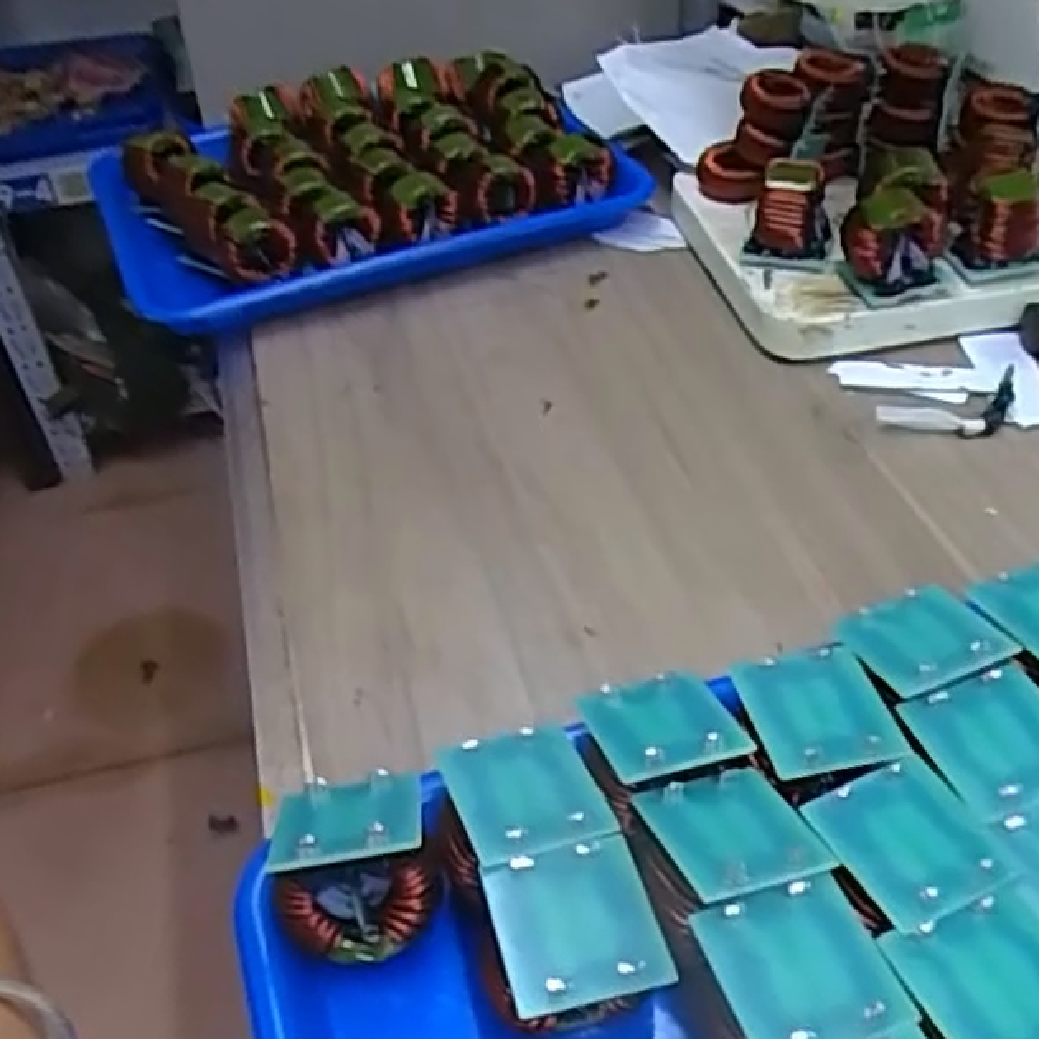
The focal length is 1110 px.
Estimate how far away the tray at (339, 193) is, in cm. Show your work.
Endpoints: (128, 301), (640, 165)
True span: about 35.0 cm
Span in pixels = sqrt((640 - 128)^2 + (301 - 165)^2) = 530 px
Depth = focal length * true span / span in pixels = 1110 * 35.0 / 530 = 73.3 cm
